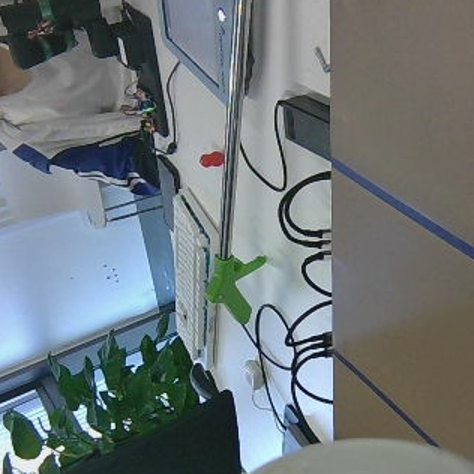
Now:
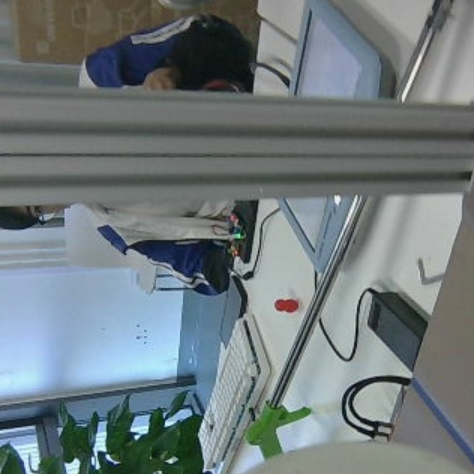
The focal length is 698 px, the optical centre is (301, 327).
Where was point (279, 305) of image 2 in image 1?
[204, 161]
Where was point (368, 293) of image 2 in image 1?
[279, 106]
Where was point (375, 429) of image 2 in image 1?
[320, 239]
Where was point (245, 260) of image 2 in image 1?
[164, 133]
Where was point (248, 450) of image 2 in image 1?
[222, 323]
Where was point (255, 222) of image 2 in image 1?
[161, 87]
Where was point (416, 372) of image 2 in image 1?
[333, 155]
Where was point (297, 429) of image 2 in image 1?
[259, 279]
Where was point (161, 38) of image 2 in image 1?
out of view
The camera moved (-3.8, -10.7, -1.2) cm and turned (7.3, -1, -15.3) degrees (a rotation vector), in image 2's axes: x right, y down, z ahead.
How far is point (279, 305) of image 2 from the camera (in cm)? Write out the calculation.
Match in image 1: (204, 161)
Lens distortion: small
With the camera's turn undone = (204, 161) rotated by (-7.3, 1, 15.3) degrees = (253, 234)
Parallax in y = 234 - 305 = -71 px
Pixels from centre = 234 - 327 = -93 px
Depth = (focal length * move down - pixels from centre * move ahead) / parallax = (698 * (-10.7) - (-93) * (-1.2)) / (-71) = (-7468.6 - 111.6) / (-71) = -7580.2 / (-71) = 106.8 cm
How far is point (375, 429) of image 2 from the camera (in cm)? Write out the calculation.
Match in image 1: (320, 239)
Lens distortion: small
With the camera's turn undone = (320, 239) rotated by (-7.3, 1, 15.3) degrees = (343, 337)
Parallax in y = 337 - 429 = -92 px
Pixels from centre = 337 - 327 = 10 px
Depth = (focal length * move down - pixels from centre * move ahead) / parallax = (698 * (-10.7) - 10 * (-1.2)) / (-92) = (-7468.6 - (-12)) / (-92) = -7456.6 / (-92) = 81.0 cm
